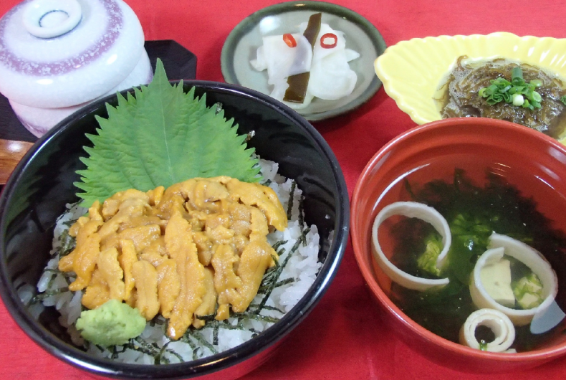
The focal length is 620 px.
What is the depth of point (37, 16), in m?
0.296
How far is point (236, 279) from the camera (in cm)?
23.2
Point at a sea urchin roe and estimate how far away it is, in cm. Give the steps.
Position in the image: (177, 249)
Opposite edges: (61, 269), (284, 228)
Size in pixels = √((284 − 61)² + (269 − 228)²) = 227 px
Physical size ≈ 8.6 cm
Depth = focal length × physical size ÷ size in pixels = 620 × 8.6 ÷ 227 = 23.5 cm
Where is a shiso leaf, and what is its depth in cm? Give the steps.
Position in the image: (162, 143)
Opposite edges: (82, 158), (245, 135)
Size in pixels = √((245 − 82)² + (158 − 135)²) = 165 px
Physical size ≈ 7.2 cm
Depth = focal length × physical size ÷ size in pixels = 620 × 7.2 ÷ 165 = 27.1 cm
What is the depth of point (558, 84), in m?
0.338
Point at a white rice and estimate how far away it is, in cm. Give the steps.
Position in the image: (215, 330)
Opposite edges: (34, 315), (320, 263)
Size in pixels = √((320 − 34)² + (315 − 263)²) = 291 px
Physical size ≈ 11.4 cm
Depth = focal length × physical size ÷ size in pixels = 620 × 11.4 ÷ 291 = 24.3 cm
